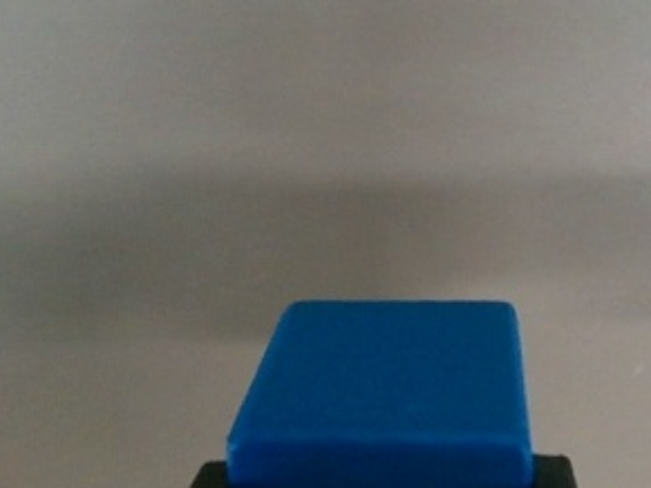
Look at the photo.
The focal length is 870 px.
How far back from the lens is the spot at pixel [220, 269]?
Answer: About 11.1 inches.
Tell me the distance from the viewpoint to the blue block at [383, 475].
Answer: About 5.7 inches.
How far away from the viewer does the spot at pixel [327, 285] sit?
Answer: About 10.9 inches.
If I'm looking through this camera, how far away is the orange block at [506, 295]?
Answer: Not in the image.
